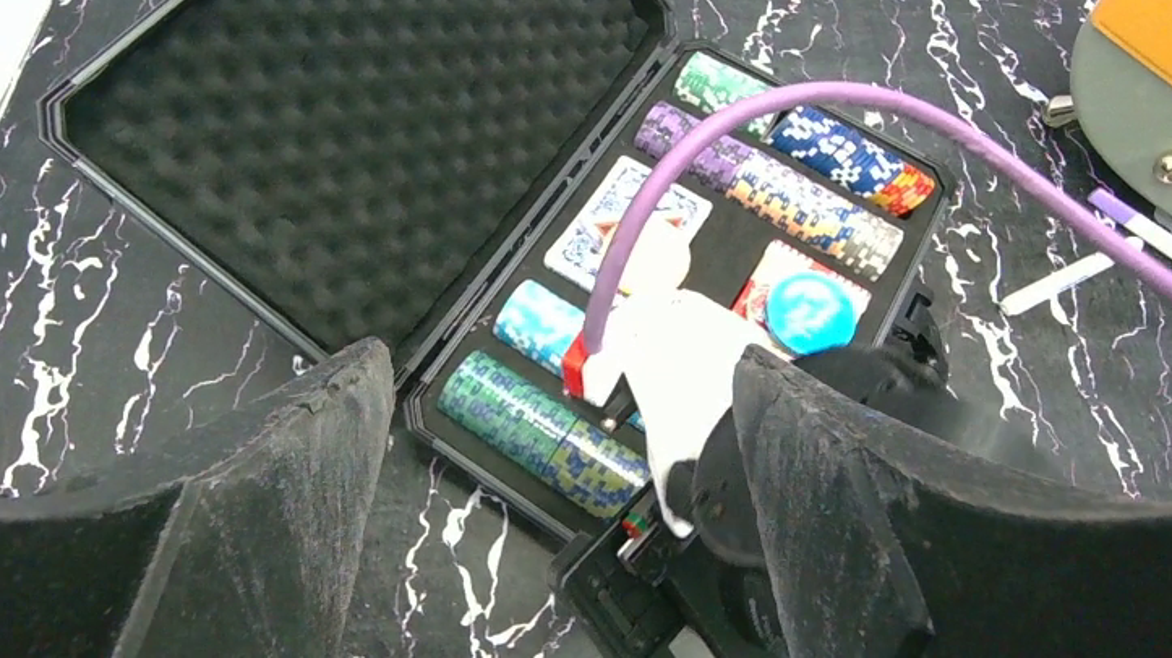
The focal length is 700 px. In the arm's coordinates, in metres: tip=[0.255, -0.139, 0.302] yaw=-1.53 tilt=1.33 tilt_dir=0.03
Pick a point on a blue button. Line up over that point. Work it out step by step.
Blue button: pixel (809, 310)
Where the gripper would land: (533, 519)
Offset right in the picture ≈ 0.148 m
Offset up in the picture ≈ 0.103 m
Picture right, in the arm's axes = (cos(yaw), sin(yaw)) = (cos(-1.53), sin(-1.53)) = (0.041, -0.999)
Picture up, in the arm's axes = (-sin(yaw), cos(yaw)) = (0.999, 0.041)
Move = offset right · picture right + offset up · picture up = 0.148 · (0.041, -0.999) + 0.103 · (0.999, 0.041) = (0.109, -0.144) m
Target = tip + move = (0.255, -0.139) + (0.109, -0.144) = (0.364, -0.283) m
Distance to move = √(0.109² + (-0.144)²) = 0.181 m
Lined up before the move (within 0.02 m)? 0.181 ≥ 0.02, so no
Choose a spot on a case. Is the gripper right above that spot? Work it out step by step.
Case: pixel (362, 114)
Where the gripper would land: (533, 519)
Offset right in the picture ≈ -0.103 m
Offset up in the picture ≈ 0.202 m
Picture right, in the arm's axes = (cos(yaw), sin(yaw)) = (cos(-1.53), sin(-1.53)) = (0.041, -0.999)
Picture up, in the arm's axes = (-sin(yaw), cos(yaw)) = (0.999, 0.041)
Move = offset right · picture right + offset up · picture up = -0.103 · (0.041, -0.999) + 0.202 · (0.999, 0.041) = (0.198, 0.111) m
Target = tip + move = (0.255, -0.139) + (0.198, 0.111) = (0.453, -0.028) m
Distance to move = √(0.198² + 0.111²) = 0.227 m
Lined up (within 0.02 m)? 0.227 ≥ 0.02, so no
